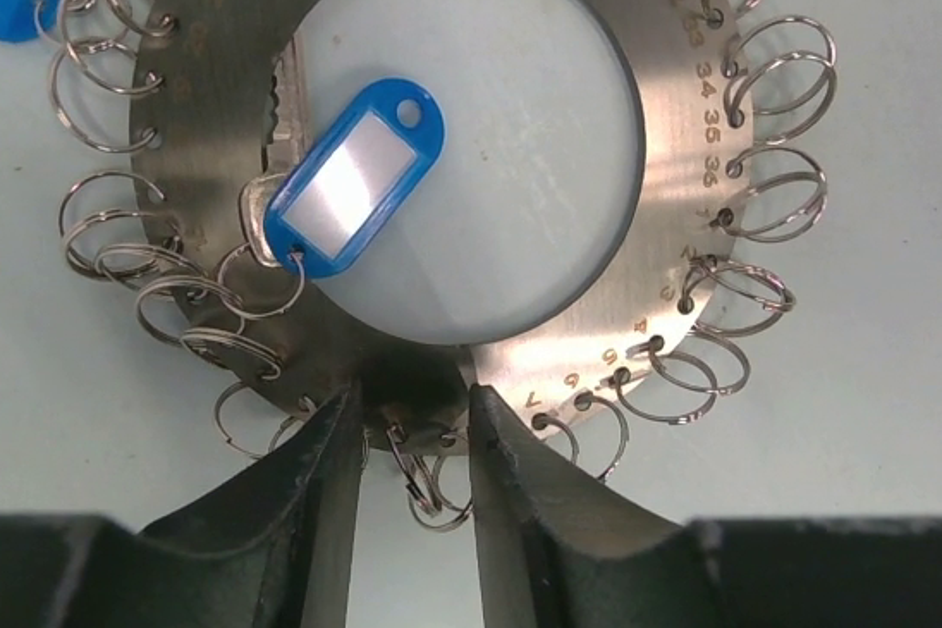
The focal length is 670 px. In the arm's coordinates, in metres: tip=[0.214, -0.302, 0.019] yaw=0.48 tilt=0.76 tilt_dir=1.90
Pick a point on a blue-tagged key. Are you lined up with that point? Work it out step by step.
Blue-tagged key: at (385, 143)
Going straight down, the gripper lands at: (408, 395)
Gap right in the picture ≈ -0.005 m
Gap up in the picture ≈ 0.056 m
Picture right, in the arm's axes = (cos(yaw), sin(yaw)) = (cos(0.48), sin(0.48)) = (0.887, 0.462)
Picture up, in the arm's axes = (-sin(yaw), cos(yaw)) = (-0.462, 0.887)
Move = gap right × picture right + gap up × picture up = -0.005 × (0.887, 0.462) + 0.056 × (-0.462, 0.887) = (-0.030, 0.047) m
Goal = tip + move = (0.214, -0.302) + (-0.030, 0.047) = (0.184, -0.255) m
Distance to move = √((-0.030)² + 0.047²) = 0.056 m
Lined up (within 0.02 m)? 0.056 ≥ 0.02, so no
